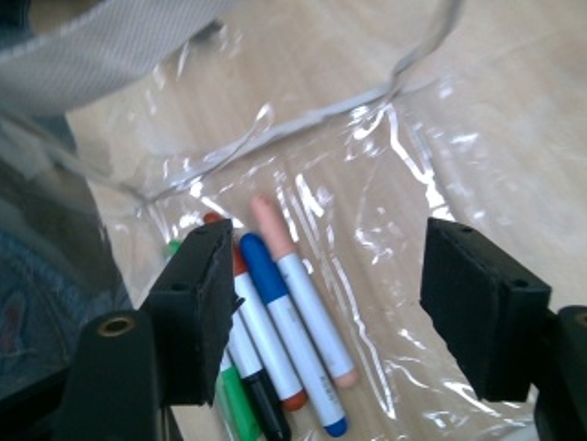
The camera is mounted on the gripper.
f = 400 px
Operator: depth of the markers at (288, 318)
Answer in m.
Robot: 0.245 meters
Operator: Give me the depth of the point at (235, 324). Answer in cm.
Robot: 24.6 centimeters
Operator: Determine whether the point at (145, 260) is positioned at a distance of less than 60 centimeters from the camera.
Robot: yes
